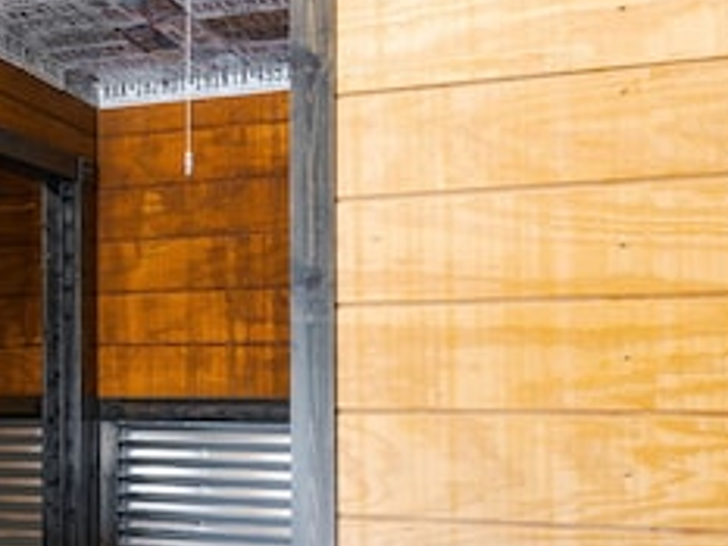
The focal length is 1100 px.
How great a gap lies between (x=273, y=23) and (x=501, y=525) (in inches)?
94.0

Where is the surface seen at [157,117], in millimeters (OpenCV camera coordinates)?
(-811, -609, 4301)

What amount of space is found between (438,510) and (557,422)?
222mm

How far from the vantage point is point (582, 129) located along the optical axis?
1.78 metres

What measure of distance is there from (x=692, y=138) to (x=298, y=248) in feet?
1.96

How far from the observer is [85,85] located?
4.22 metres

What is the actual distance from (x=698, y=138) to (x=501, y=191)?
0.28m

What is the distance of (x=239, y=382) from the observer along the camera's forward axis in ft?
13.5

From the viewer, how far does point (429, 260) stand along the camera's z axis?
5.89 feet

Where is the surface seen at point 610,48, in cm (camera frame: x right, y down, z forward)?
(35, -33, 179)

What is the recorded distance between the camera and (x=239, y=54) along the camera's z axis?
4.08 metres

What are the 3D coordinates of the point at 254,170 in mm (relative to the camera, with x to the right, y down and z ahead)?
(-423, -384, 4194)

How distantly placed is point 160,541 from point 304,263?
259 cm

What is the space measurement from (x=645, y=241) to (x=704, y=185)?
4.4 inches

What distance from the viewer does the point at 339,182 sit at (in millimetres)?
1828

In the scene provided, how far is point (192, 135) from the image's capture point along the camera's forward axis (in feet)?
14.0

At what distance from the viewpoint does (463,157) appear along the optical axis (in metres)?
1.80

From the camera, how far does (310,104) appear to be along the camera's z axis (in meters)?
1.84
